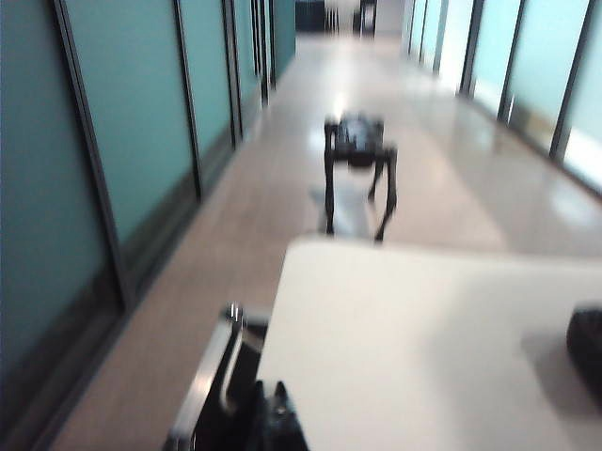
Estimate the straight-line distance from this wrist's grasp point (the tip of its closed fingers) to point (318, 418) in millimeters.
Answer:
286

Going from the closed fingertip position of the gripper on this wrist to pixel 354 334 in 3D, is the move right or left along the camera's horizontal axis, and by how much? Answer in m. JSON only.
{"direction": "right", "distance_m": 0.056}

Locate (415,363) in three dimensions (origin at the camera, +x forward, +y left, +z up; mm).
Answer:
(408, -101, -130)

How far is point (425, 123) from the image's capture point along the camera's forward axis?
13.015 ft

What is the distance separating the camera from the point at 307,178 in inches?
108.54

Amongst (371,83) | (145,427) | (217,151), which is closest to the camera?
(145,427)

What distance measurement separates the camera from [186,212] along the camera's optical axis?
215.4 centimetres

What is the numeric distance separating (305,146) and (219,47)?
3.315 feet

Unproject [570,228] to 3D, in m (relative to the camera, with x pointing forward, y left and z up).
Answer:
(2.162, -1.316, -0.011)

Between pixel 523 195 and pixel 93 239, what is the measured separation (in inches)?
89.72

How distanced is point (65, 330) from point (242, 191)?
1.513m

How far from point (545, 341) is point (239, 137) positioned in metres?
3.029

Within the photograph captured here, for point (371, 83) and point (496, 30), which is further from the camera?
point (371, 83)

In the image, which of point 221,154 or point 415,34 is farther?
point 415,34

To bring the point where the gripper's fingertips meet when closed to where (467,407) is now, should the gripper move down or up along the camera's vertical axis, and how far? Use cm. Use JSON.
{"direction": "down", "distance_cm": 11.7}

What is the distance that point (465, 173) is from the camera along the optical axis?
2853 mm

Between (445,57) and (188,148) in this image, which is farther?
(445,57)

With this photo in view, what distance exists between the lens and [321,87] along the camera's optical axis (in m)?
5.307

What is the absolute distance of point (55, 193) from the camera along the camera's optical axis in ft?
3.581

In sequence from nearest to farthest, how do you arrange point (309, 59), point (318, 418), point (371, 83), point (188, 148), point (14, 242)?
point (318, 418), point (14, 242), point (188, 148), point (371, 83), point (309, 59)

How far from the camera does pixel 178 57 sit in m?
1.950

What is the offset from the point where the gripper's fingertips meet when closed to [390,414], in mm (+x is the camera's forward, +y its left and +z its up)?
(264, -78, -120)

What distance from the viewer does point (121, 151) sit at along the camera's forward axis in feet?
4.785

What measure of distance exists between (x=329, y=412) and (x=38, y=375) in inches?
40.01

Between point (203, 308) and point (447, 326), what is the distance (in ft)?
4.158

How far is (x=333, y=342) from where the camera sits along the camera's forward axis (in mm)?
431

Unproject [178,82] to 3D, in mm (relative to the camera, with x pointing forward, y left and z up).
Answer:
(1961, 598, 662)
